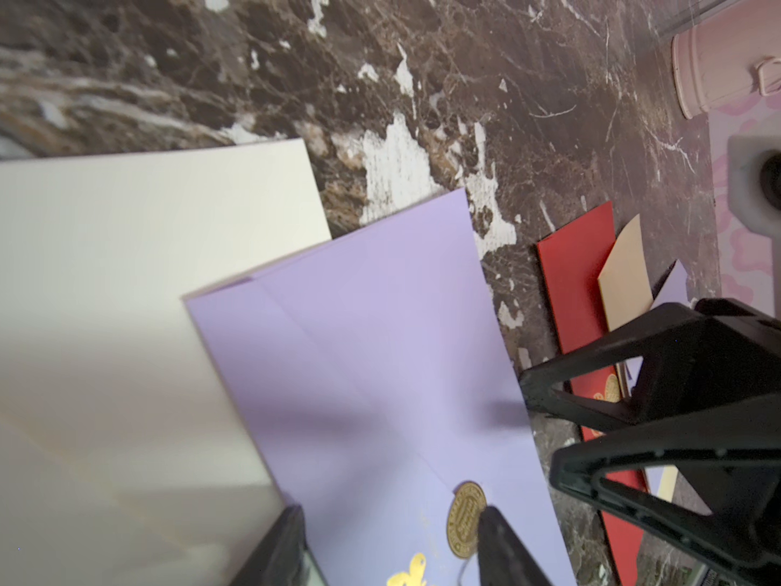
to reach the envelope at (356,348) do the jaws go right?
no
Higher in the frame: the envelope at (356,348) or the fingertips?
the envelope at (356,348)
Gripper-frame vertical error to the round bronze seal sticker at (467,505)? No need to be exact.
down 0.04 m
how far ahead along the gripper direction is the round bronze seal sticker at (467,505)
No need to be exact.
about 0.03 m
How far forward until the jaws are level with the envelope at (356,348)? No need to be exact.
about 0.04 m
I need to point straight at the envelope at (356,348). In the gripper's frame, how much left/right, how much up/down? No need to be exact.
left 0.01 m, up 0.03 m
